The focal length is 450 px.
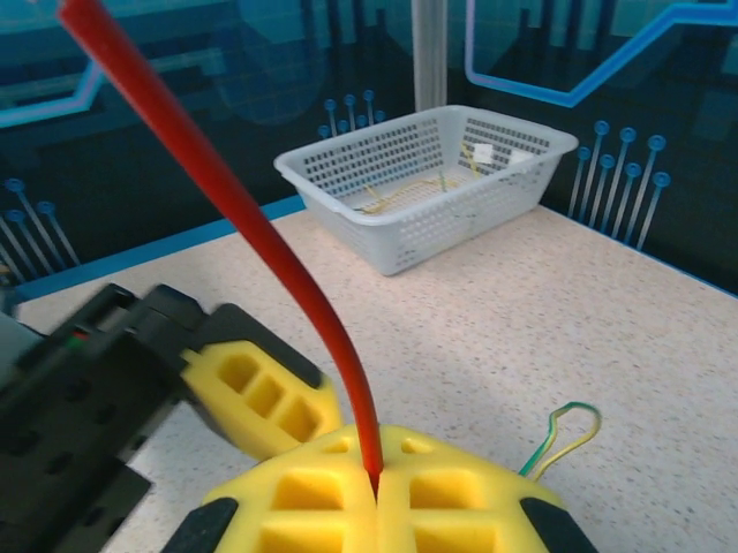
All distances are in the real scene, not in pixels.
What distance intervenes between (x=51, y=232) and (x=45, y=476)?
2.105 feet

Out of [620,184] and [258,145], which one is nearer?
[620,184]

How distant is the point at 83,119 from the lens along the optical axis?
1.931 ft

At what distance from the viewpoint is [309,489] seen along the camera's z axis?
0.073 meters

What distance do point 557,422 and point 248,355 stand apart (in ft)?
1.064

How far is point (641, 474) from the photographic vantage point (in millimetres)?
332

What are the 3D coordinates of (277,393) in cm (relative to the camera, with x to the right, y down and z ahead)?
(-2.7, 3.2, 13.0)

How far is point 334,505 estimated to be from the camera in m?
0.073

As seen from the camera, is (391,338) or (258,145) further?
(258,145)

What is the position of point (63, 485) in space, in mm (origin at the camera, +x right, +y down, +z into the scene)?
(-86, 57, 125)

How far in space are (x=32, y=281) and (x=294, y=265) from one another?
2.503ft

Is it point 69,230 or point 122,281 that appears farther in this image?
point 69,230

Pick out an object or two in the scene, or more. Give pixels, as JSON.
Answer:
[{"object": "red cable", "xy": [219, 184]}]

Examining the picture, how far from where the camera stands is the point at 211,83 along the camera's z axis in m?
0.645

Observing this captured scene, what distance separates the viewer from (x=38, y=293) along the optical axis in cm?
62.0

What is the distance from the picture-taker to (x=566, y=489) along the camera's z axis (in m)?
0.329

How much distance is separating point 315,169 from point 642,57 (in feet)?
1.405

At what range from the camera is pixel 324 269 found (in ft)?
1.927
